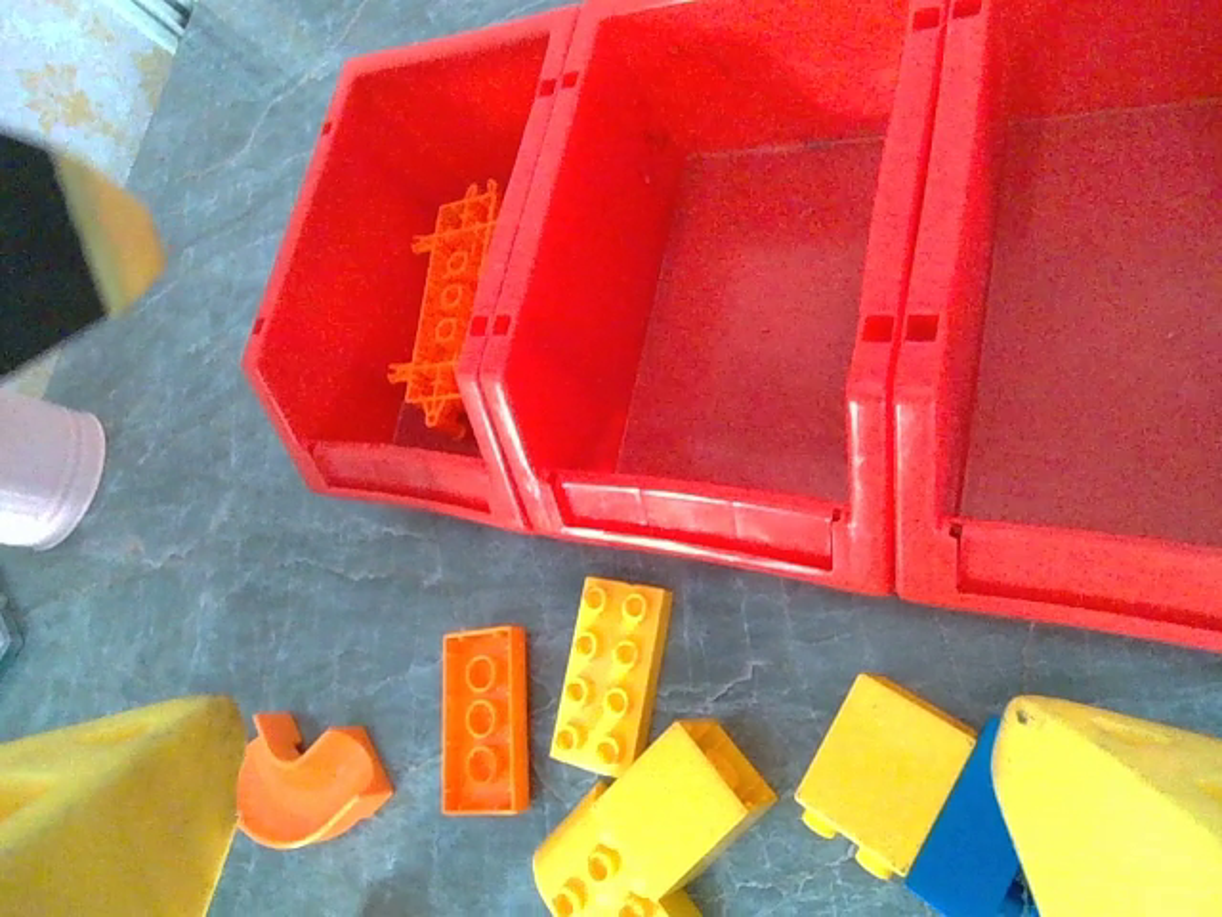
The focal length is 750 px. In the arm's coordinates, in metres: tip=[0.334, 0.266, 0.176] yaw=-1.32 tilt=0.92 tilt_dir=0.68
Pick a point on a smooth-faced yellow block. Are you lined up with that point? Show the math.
Smooth-faced yellow block: at (888, 763)
Where the gripper would land if lowered straight down: (847, 729)
Offset right in the image ≈ 0.009 m
Offset up in the image ≈ -0.009 m
Image right, in the arm's axes = (cos(yaw), sin(yaw)) = (cos(-1.32), sin(-1.32)) = (0.248, -0.969)
Image up, in the arm's axes = (-sin(yaw), cos(yaw)) = (0.969, 0.248)
Move = offset right · image right + offset up · image up = 0.009 · (0.248, -0.969) + (-0.009) · (0.969, 0.248) = (-0.006, -0.011) m
New position = tip + move = (0.334, 0.266) + (-0.006, -0.011) = (0.328, 0.255) m
Length of the move = √((-0.006)² + (-0.011)²) = 0.013 m
Lined up (within 0.02 m)? 0.013 < 0.02, so yes
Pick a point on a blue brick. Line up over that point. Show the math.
Blue brick: at (965, 868)
Where the gripper would land if lowered straight down: (847, 729)
Offset right in the image ≈ 0.024 m
Offset up in the image ≈ -0.031 m
Image right, in the arm's axes = (cos(yaw), sin(yaw)) = (cos(-1.32), sin(-1.32)) = (0.248, -0.969)
Image up, in the arm's axes = (-sin(yaw), cos(yaw)) = (0.969, 0.248)
Move = offset right · image right + offset up · image up = 0.024 · (0.248, -0.969) + (-0.031) · (0.969, 0.248) = (-0.024, -0.031) m
New position = tip + move = (0.334, 0.266) + (-0.024, -0.031) = (0.310, 0.235) m
Length of the move = √((-0.024)² + (-0.031)²) = 0.039 m
Lined up before the move (within 0.02 m)? 0.039 ≥ 0.02, so no
